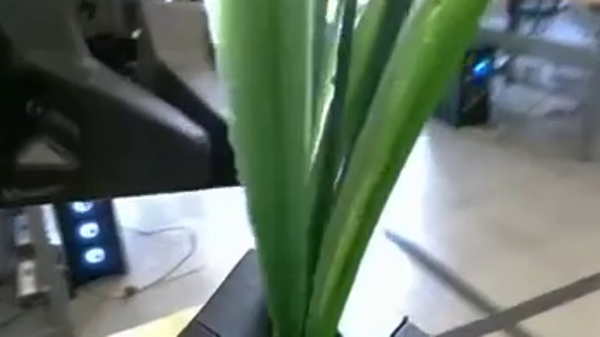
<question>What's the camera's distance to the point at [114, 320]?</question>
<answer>202 centimeters</answer>
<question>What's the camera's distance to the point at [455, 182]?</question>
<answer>294 centimeters</answer>
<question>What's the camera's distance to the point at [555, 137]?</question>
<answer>337 centimeters</answer>
